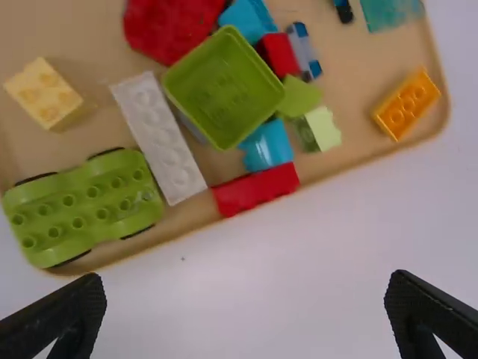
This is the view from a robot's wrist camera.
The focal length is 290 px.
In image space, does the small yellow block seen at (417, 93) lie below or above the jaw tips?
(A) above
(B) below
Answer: A
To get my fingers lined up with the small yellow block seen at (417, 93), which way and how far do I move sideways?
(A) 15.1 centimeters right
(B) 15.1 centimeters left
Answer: A
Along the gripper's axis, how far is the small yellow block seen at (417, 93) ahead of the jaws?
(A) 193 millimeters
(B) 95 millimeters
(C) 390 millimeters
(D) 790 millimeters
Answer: A
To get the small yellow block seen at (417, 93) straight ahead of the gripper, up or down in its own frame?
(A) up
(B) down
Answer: A
